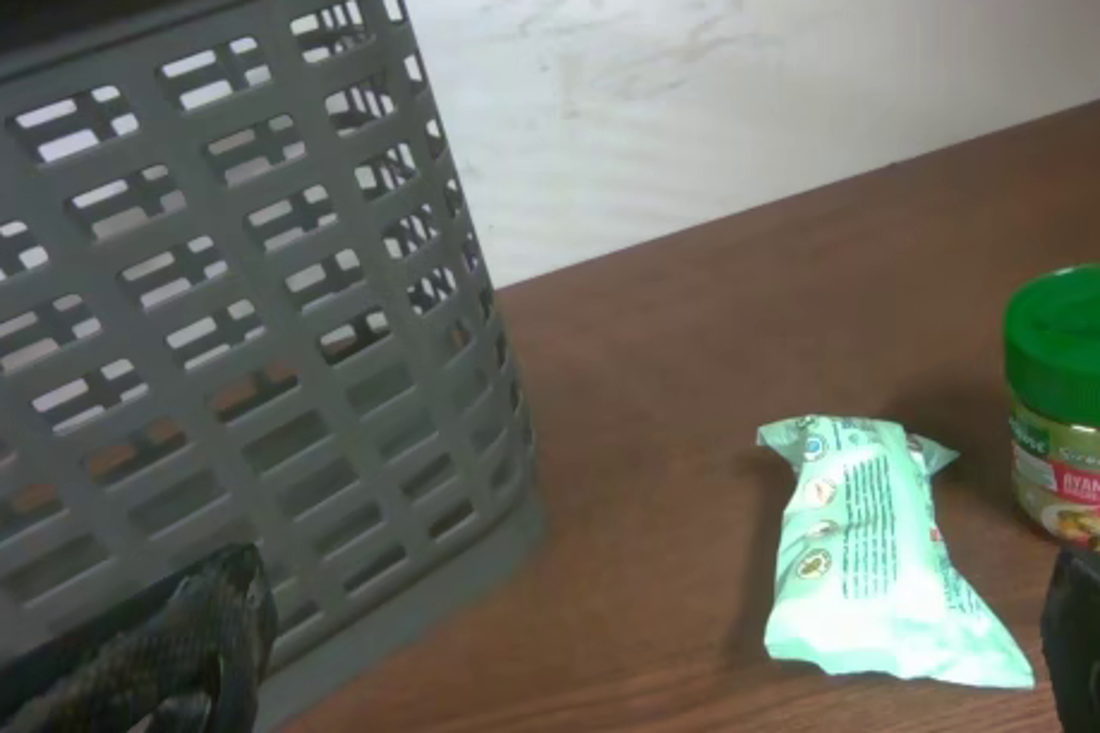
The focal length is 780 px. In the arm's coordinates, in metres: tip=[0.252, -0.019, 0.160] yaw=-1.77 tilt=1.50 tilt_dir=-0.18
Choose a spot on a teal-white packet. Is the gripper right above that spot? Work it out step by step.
Teal-white packet: pixel (883, 612)
Spot straight below the gripper: below the image
Offset right in the image ≈ 0.032 m
Offset up in the image ≈ 0.099 m
Image right, in the arm's axes = (cos(yaw), sin(yaw)) = (cos(-1.77), sin(-1.77)) = (-0.198, -0.980)
Image up, in the arm's axes = (-sin(yaw), cos(yaw)) = (0.980, -0.198)
Move = offset right × image right + offset up × image up = 0.032 × (-0.198, -0.980) + 0.099 × (0.980, -0.198) = (0.091, -0.051) m
Goal = tip + move = (0.252, -0.019) + (0.091, -0.051) = (0.343, -0.070) m
Distance to move = √(0.091² + (-0.051)²) = 0.104 m
Lined up (within 0.02 m)? 0.104 ≥ 0.02, so no
